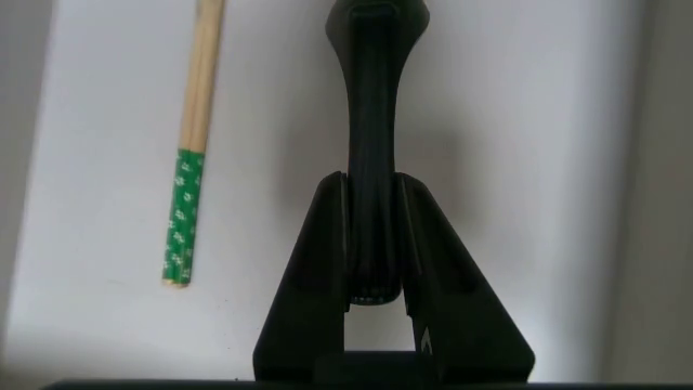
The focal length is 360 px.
<question>The black utensil at (373, 75) nearer to the lens than the chopsticks at (191, 163)? (Y/N)</question>
<answer>Y.</answer>
<question>Please tell me the depth of the surface at (50, 102) as seen from the camera.</question>
<answer>0.210 metres.</answer>
<question>What distance separates the surface at (66, 208) from the camera?</question>
<answer>0.213 metres.</answer>
<question>Depth estimate for the surface at (3, 315), please.</question>
<answer>0.206 metres.</answer>
